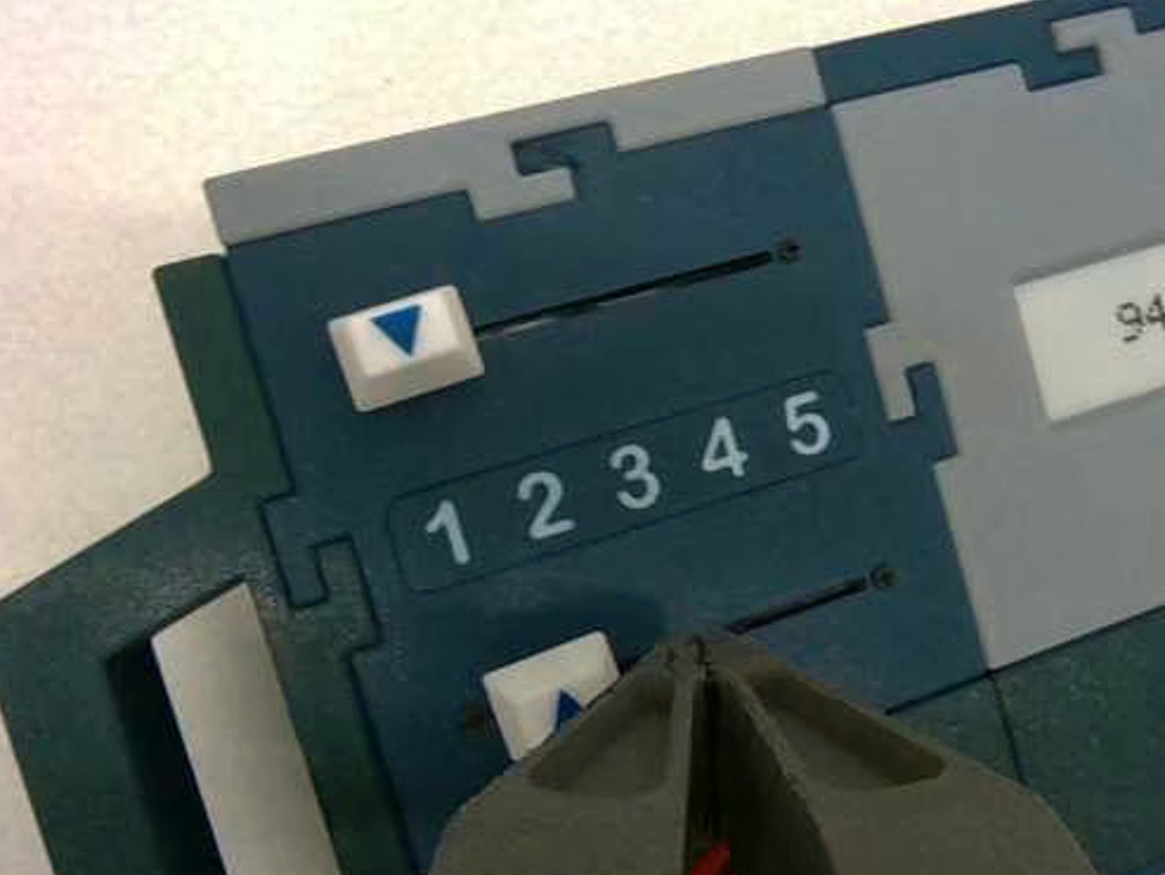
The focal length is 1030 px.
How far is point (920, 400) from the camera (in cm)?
17.4
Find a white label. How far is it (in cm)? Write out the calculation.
Pixel: (1140, 320)
Edge pixels: (1124, 256), (1161, 386)
Apparent size = sqrt((1161 - 1124)^2 + (386 - 256)^2) = 135 px
True size: about 2.4 cm
Depth = focal length * true size / apparent size = 1030 * 2.4 / 135 = 18.3 cm
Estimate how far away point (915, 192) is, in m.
0.17
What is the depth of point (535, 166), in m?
0.16
